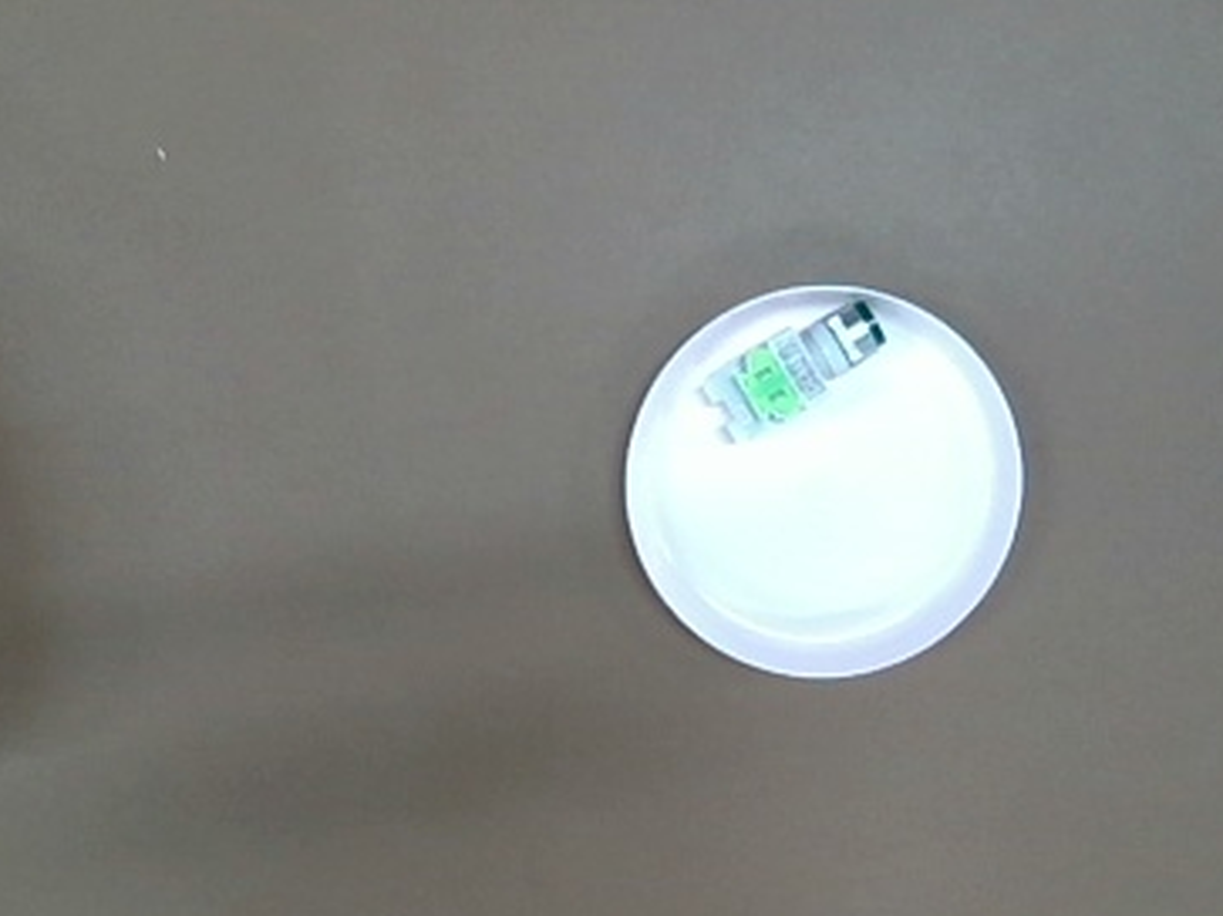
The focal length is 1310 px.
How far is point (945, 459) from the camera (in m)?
0.62
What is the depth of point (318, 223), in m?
0.62
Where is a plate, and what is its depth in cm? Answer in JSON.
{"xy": [830, 543], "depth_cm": 62.7}
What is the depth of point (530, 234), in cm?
61.7
